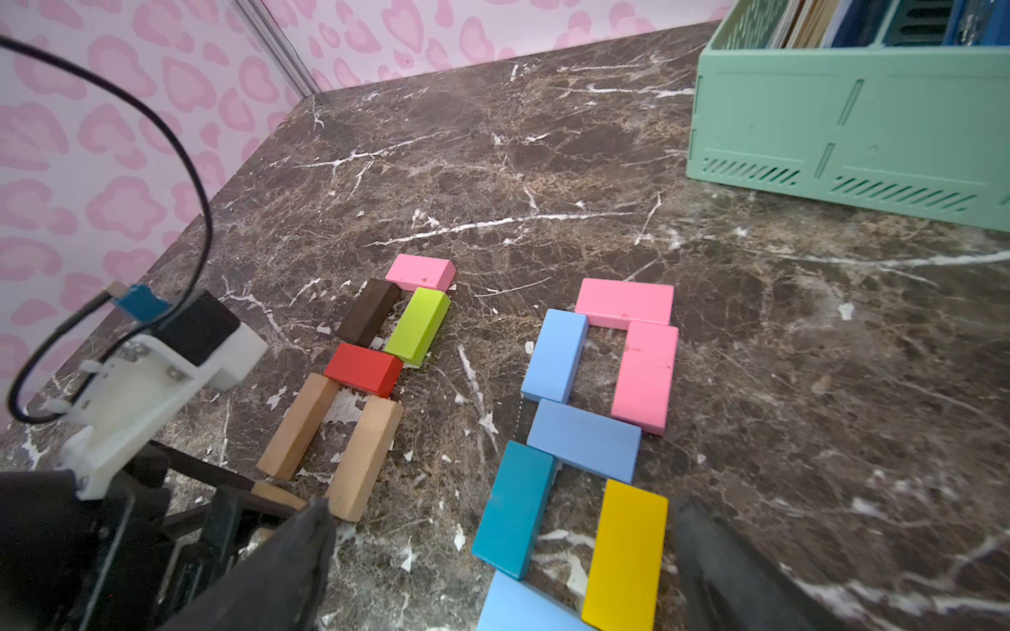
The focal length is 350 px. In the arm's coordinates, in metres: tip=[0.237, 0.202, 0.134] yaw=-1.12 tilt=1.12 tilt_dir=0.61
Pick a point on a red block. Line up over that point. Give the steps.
Red block: pixel (363, 369)
Where the gripper would land: (576, 556)
Error right in the picture ≈ -0.152 m
Error up in the picture ≈ 0.119 m
Picture right, in the arm's axes = (cos(yaw), sin(yaw)) = (cos(-1.12), sin(-1.12)) = (0.436, -0.900)
Picture up, in the arm's axes = (-sin(yaw), cos(yaw)) = (0.900, 0.436)
Move = error right × picture right + error up × picture up = -0.152 × (0.436, -0.900) + 0.119 × (0.900, 0.436) = (0.041, 0.189) m
New position = tip + move = (0.237, 0.202) + (0.041, 0.189) = (0.278, 0.391) m
Length of the move = √(0.041² + 0.189²) = 0.193 m
Already lined up (within 0.02 m)? 0.193 ≥ 0.02, so no
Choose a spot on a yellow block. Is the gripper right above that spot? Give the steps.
Yellow block: pixel (622, 590)
Where the gripper would land: (576, 556)
Error right in the picture ≈ 0.022 m
Error up in the picture ≈ -0.014 m
Picture right, in the arm's axes = (cos(yaw), sin(yaw)) = (cos(-1.12), sin(-1.12)) = (0.436, -0.900)
Picture up, in the arm's axes = (-sin(yaw), cos(yaw)) = (0.900, 0.436)
Move = error right × picture right + error up × picture up = 0.022 × (0.436, -0.900) + (-0.014) × (0.900, 0.436) = (-0.003, -0.026) m
New position = tip + move = (0.237, 0.202) + (-0.003, -0.026) = (0.234, 0.176) m
Length of the move = √((-0.003)² + (-0.026)²) = 0.026 m
Lined up (within 0.02 m)? 0.026 ≥ 0.02, so no
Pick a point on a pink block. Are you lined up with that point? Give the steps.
Pink block: pixel (639, 406)
Where the gripper would land: (576, 556)
Error right in the picture ≈ 0.047 m
Error up in the picture ≈ 0.066 m
Picture right, in the arm's axes = (cos(yaw), sin(yaw)) = (cos(-1.12), sin(-1.12)) = (0.436, -0.900)
Picture up, in the arm's axes = (-sin(yaw), cos(yaw)) = (0.900, 0.436)
Move = error right × picture right + error up × picture up = 0.047 × (0.436, -0.900) + 0.066 × (0.900, 0.436) = (0.080, -0.014) m
New position = tip + move = (0.237, 0.202) + (0.080, -0.014) = (0.317, 0.188) m
Length of the move = √(0.080² + (-0.014)²) = 0.081 m
Lined up (within 0.02 m)? 0.081 ≥ 0.02, so no
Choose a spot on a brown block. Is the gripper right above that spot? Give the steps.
Brown block: pixel (355, 476)
Where the gripper would land: (576, 556)
Error right in the picture ≈ -0.141 m
Error up in the picture ≈ 0.044 m
Picture right, in the arm's axes = (cos(yaw), sin(yaw)) = (cos(-1.12), sin(-1.12)) = (0.436, -0.900)
Picture up, in the arm's axes = (-sin(yaw), cos(yaw)) = (0.900, 0.436)
Move = error right × picture right + error up × picture up = -0.141 × (0.436, -0.900) + 0.044 × (0.900, 0.436) = (-0.022, 0.146) m
New position = tip + move = (0.237, 0.202) + (-0.022, 0.146) = (0.215, 0.348) m
Length of the move = √((-0.022)² + 0.146²) = 0.148 m
Lined up (within 0.02 m)? 0.148 ≥ 0.02, so no
